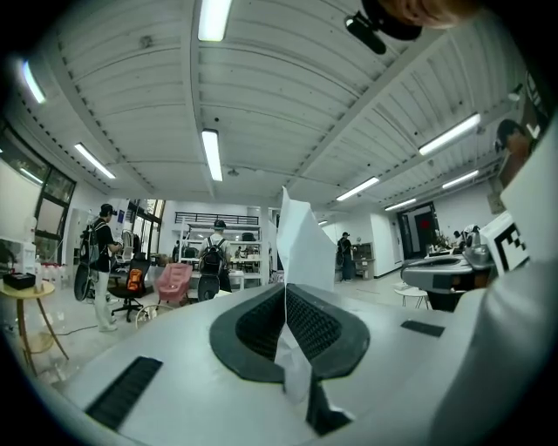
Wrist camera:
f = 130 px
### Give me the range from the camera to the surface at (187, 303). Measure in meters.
roughly 2.237 meters

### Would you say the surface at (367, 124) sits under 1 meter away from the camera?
no

